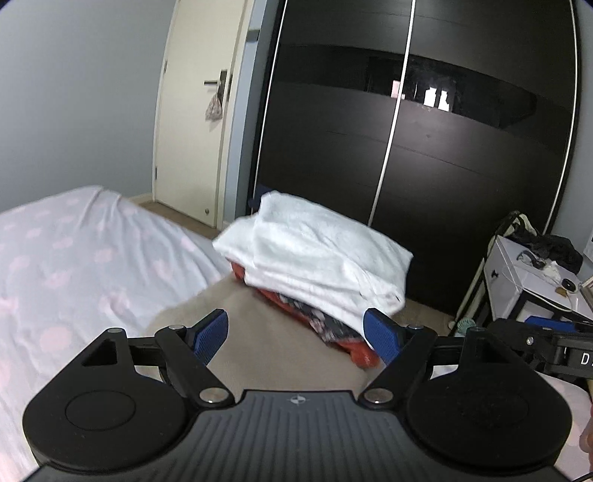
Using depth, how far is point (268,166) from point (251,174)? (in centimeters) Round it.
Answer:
About 22 centimeters.
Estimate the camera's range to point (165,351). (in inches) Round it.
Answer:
Close to 3 inches.
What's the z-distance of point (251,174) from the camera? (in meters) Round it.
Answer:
Somewhere near 1.77 meters.
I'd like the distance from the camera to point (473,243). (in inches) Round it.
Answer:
The depth is 44 inches.
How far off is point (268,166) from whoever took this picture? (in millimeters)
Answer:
Somewhere near 1594 millimeters.
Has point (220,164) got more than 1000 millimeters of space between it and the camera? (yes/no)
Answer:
yes
